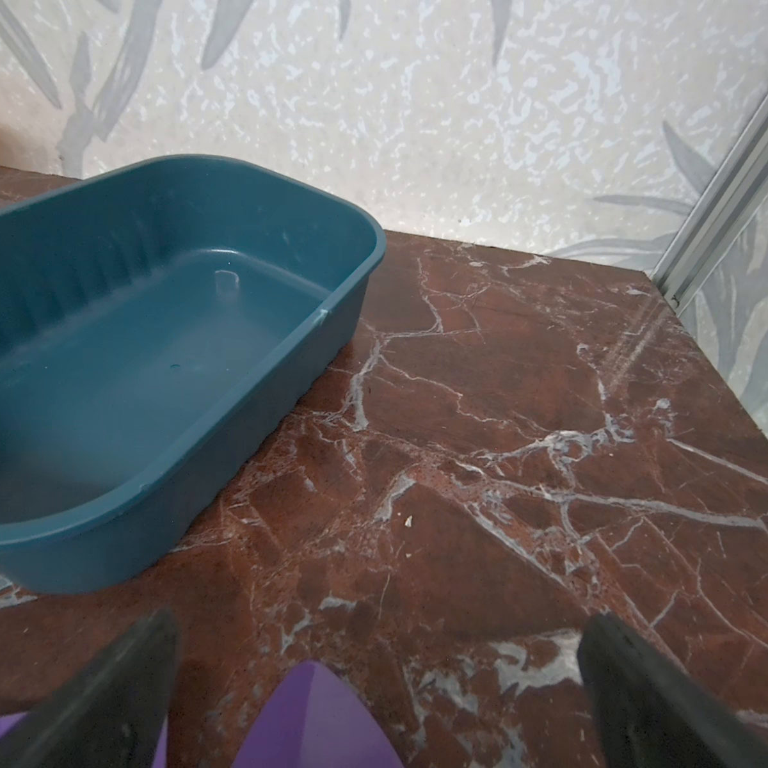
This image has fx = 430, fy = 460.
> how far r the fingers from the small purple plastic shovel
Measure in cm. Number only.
7.6
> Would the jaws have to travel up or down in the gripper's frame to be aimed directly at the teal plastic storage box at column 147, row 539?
down
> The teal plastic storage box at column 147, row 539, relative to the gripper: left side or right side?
left
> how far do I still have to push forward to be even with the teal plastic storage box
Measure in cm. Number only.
5.1
